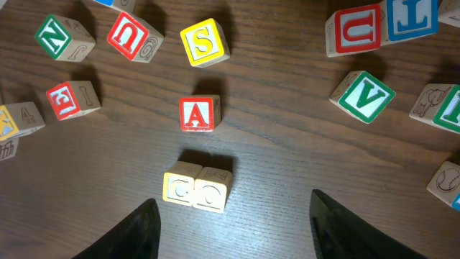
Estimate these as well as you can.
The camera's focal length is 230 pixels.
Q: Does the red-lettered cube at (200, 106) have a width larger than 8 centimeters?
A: no
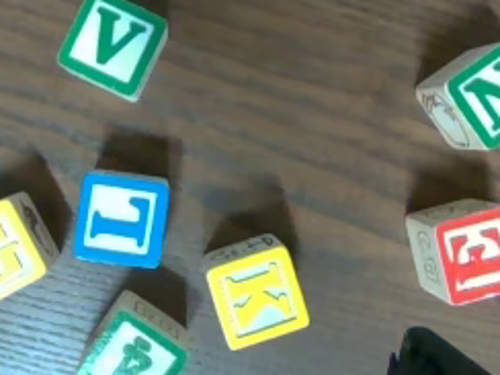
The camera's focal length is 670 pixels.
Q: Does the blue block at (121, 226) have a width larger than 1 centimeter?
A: yes
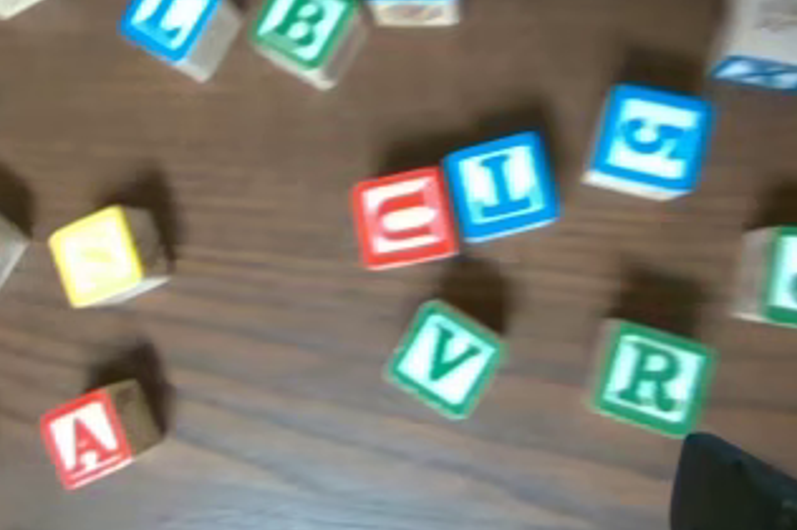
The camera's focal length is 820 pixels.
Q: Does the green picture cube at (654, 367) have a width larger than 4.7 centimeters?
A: no
